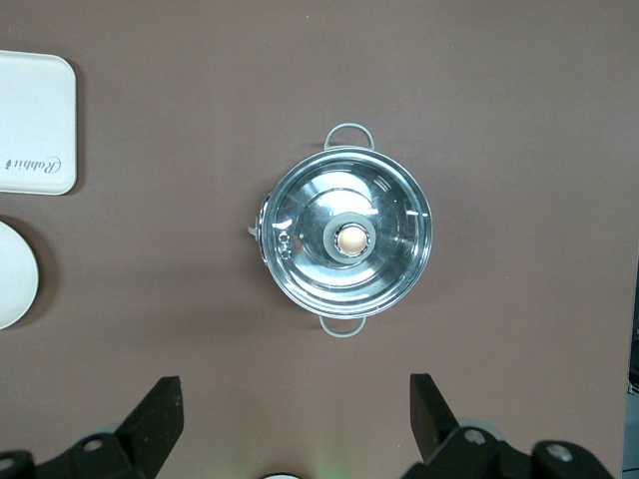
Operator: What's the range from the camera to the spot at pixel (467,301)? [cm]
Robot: 70.0
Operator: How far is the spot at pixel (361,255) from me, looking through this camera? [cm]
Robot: 50.0
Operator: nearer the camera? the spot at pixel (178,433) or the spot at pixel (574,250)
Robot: spot at pixel (178,433)
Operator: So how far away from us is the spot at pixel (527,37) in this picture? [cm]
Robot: 65.1
